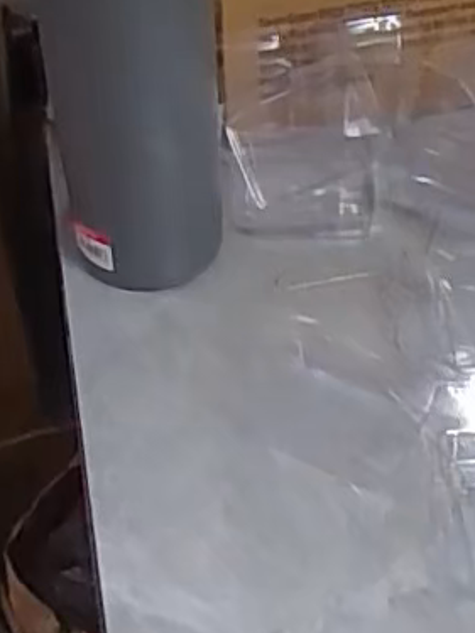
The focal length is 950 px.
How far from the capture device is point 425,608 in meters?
0.39

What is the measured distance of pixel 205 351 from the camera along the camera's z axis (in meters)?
0.49

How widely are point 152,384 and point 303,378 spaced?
0.244 ft

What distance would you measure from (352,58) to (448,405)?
0.774ft

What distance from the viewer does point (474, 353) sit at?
1.576 feet

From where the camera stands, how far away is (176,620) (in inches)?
15.33

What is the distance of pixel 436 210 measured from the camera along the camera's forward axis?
0.57 metres

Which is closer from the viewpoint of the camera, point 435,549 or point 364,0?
point 435,549

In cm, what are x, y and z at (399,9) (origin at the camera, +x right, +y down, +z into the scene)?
(10.0, -19.0, 56.9)

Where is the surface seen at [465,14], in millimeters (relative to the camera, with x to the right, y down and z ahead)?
(145, -192, 584)

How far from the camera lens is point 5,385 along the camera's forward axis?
822 millimetres

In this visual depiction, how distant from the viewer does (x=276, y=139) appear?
0.58 metres

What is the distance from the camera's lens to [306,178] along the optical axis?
0.57 m

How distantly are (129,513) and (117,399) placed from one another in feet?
0.21

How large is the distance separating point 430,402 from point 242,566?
0.12m

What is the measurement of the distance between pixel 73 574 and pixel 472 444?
428mm

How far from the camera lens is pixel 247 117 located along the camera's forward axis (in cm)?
57.4

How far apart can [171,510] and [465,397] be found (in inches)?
6.02

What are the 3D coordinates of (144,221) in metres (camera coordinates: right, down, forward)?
(-0.048, -0.049, 0.485)

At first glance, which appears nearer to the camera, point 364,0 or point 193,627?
point 193,627
